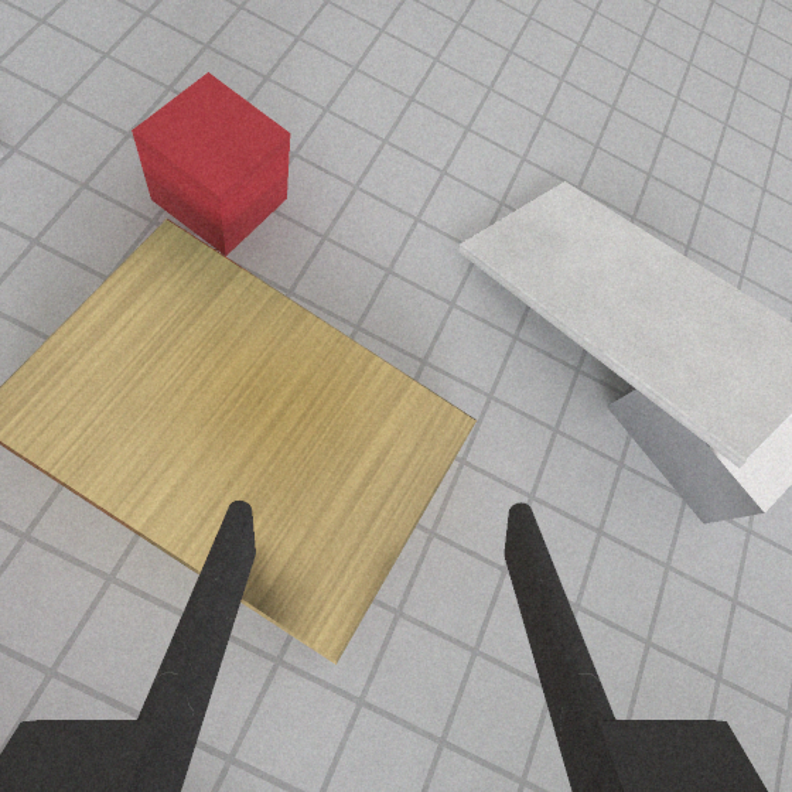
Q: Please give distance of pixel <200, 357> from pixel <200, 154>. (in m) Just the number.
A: 0.06
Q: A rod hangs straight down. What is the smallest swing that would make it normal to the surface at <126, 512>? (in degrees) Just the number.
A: 1
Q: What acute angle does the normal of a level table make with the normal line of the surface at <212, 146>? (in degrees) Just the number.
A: 0
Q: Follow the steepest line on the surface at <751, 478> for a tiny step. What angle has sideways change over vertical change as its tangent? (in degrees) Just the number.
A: 90
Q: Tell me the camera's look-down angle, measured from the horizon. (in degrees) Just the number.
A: 68
